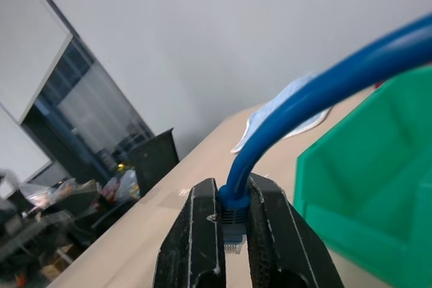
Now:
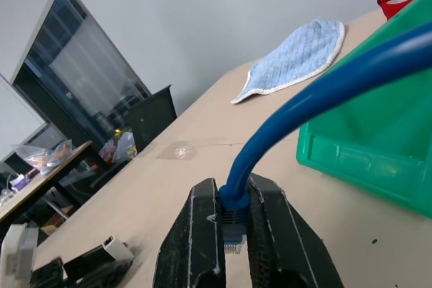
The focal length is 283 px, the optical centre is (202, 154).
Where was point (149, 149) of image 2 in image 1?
[150, 195]
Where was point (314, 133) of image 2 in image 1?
[307, 201]
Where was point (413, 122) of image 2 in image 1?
[402, 189]
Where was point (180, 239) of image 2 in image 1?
on the gripper
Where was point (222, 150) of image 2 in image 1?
hidden
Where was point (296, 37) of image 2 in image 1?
[292, 90]
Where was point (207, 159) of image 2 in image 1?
hidden
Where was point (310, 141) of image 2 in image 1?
[303, 210]
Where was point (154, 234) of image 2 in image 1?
out of view
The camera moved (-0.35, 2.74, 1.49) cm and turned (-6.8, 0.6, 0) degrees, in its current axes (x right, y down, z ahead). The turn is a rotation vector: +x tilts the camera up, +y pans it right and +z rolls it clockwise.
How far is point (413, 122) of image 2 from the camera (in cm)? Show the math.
Match in image 1: (402, 189)
Lens distortion: small
Without the rotation = (402, 189) rotated by (6.8, -0.6, 0) degrees = (396, 155)
Shift in y = 155 - 122 = 33 px
Pixels from centre = 155 - 154 = 1 px
Depth = (focal length * move down - pixels from centre * move ahead) / shift = (283 * 2.74 - 1 * 1.49) / 33 = (775.42 - 1.49) / 33 = 773.93 / 33 = 23.5 cm
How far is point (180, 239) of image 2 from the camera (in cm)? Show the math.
Match in image 1: it moves with the camera, so can't triangulate
Depth ≈ 6.5 cm
